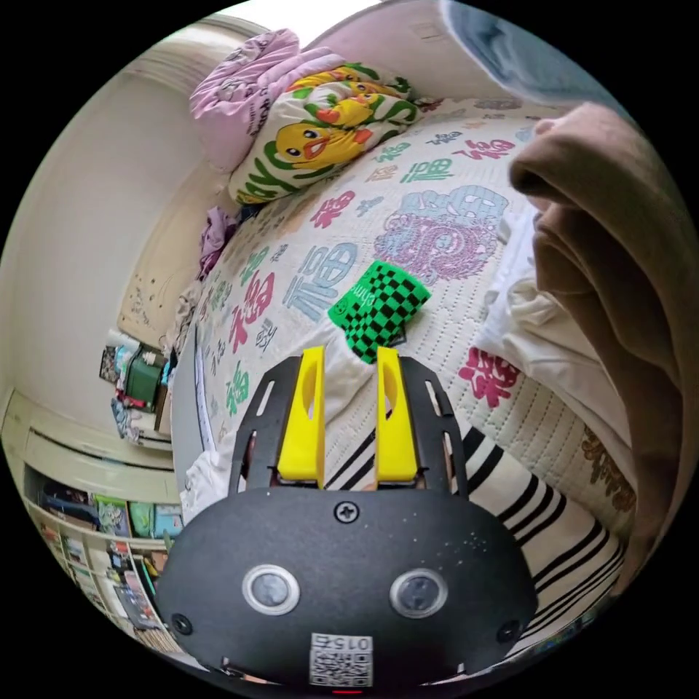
The z-distance from the camera to the white sleeve near [343, 386] is 230 millimetres.
When the spot at [226, 210] and the black-striped garment near [510, 502] are compared by camera distance, the farther is the spot at [226, 210].
The distance from the camera to the spot at [348, 427] is 220 millimetres.
Taking depth into account, the spot at [335, 268] and the white sleeve near [343, 386] are 207 millimetres apart.
The z-distance from the camera to the spot at [193, 313] is 1209 millimetres.
The spot at [183, 454] sits 596 millimetres from the camera.
From where the picture was taken, the spot at [217, 356] is about 573 millimetres away.
The black-striped garment near [510, 502] lies at a distance from the spot at [217, 356] of about 728 millimetres.
